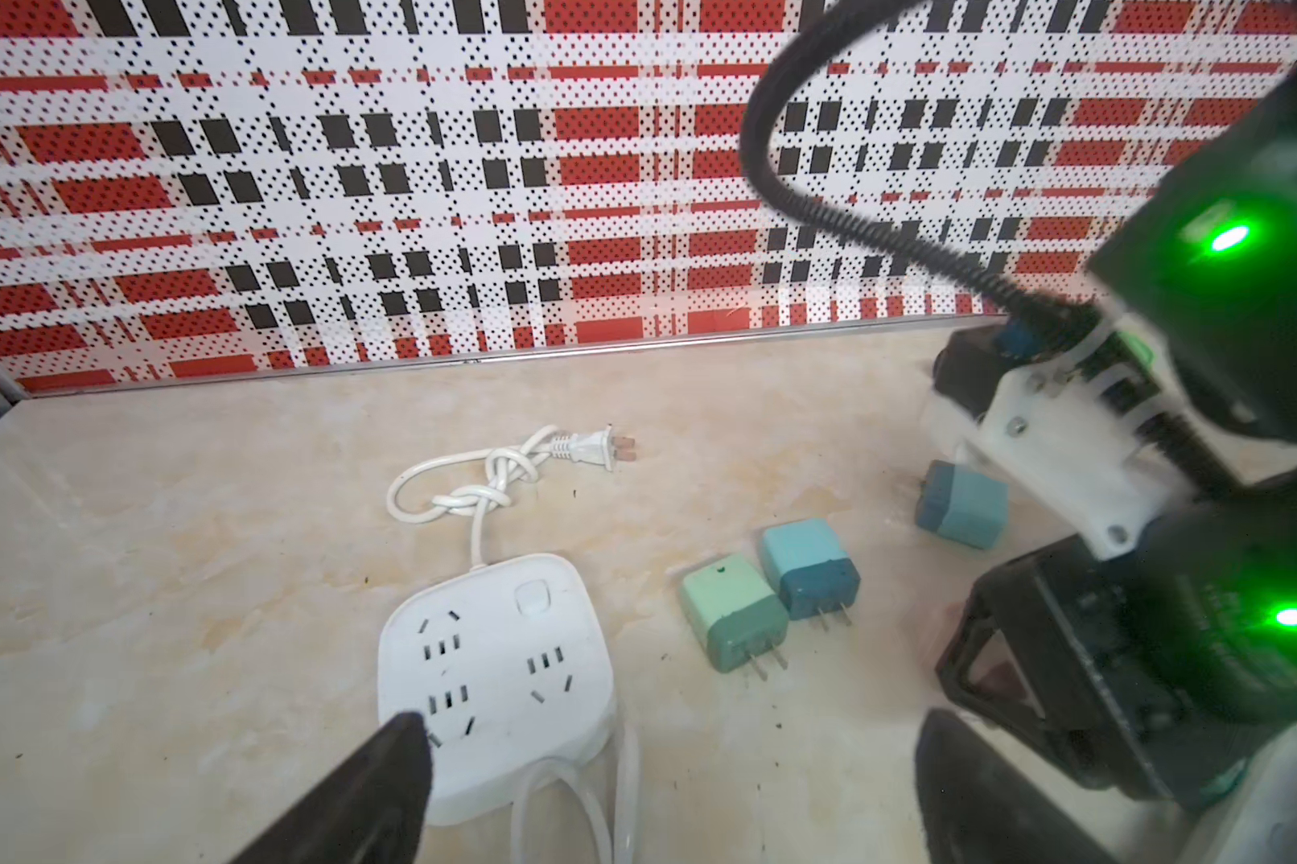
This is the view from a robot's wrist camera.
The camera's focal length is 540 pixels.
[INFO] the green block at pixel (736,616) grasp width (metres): 0.04
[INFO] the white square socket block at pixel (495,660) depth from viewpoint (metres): 0.25
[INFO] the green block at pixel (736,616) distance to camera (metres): 0.27
